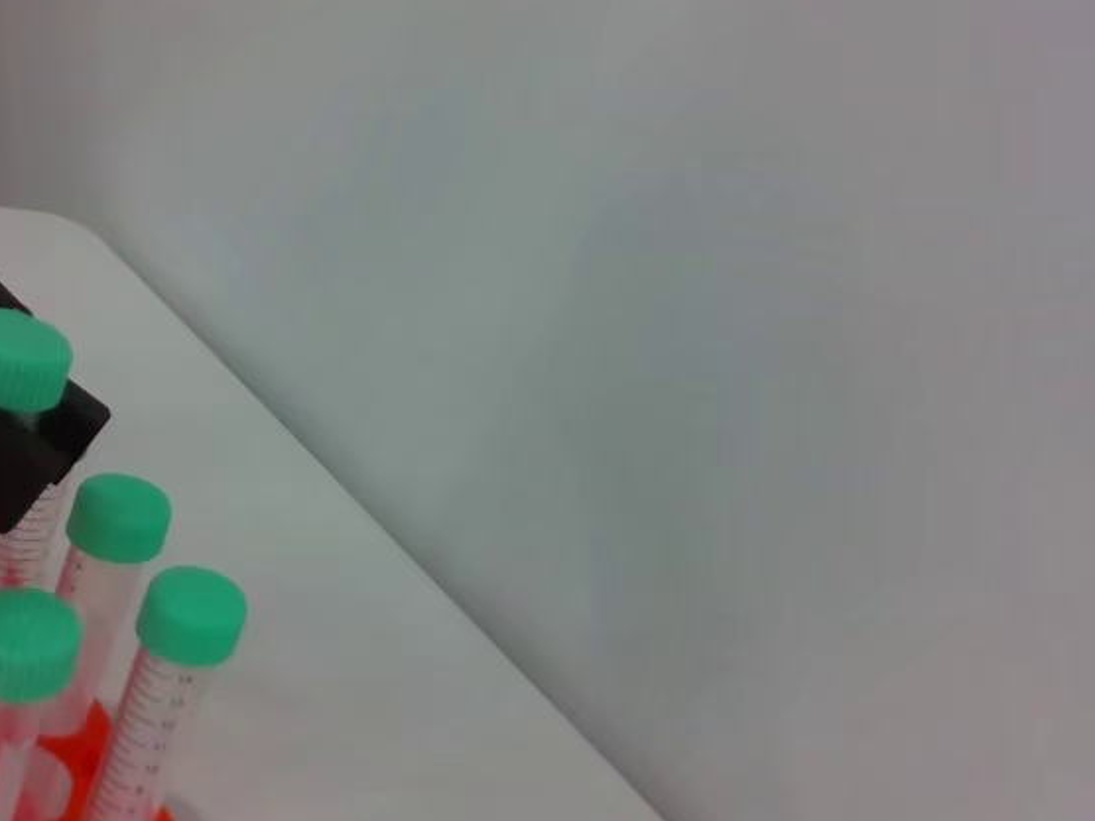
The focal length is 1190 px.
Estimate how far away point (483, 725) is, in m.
0.474
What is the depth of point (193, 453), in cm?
56.1
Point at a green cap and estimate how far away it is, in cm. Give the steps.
Position in the image: (192, 621)
Edge pixels: (143, 600), (239, 631)
Span in the image = sqrt((239 - 143)^2 + (631 - 600)^2) = 101 px
Real span: about 2.2 cm
Distance = focal length * real span / span in the image = 1190 * 2.2 / 101 = 25.9 cm
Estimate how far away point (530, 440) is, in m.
0.504
